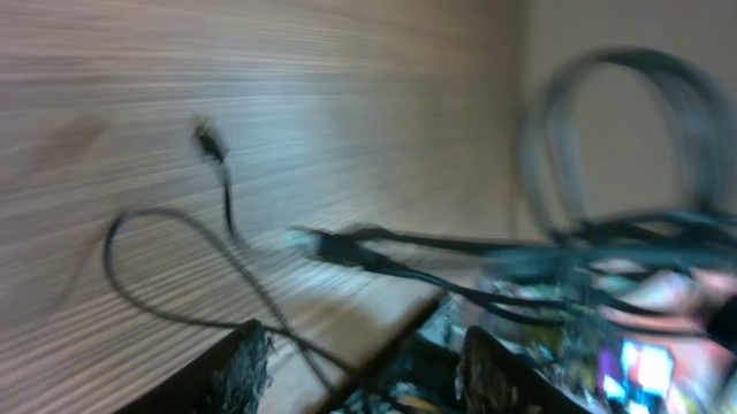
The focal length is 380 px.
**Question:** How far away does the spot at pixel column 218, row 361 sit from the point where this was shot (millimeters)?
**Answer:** 68 millimeters

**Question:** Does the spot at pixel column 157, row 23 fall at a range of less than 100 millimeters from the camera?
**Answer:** no

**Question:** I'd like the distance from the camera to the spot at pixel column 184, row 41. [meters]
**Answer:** 0.241 meters

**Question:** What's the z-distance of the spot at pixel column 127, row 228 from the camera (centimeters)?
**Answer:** 23.0 centimeters

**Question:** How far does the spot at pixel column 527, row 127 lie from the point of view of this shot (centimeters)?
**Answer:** 82.6 centimeters

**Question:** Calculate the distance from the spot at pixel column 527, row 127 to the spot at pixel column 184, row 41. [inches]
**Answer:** 29.7 inches

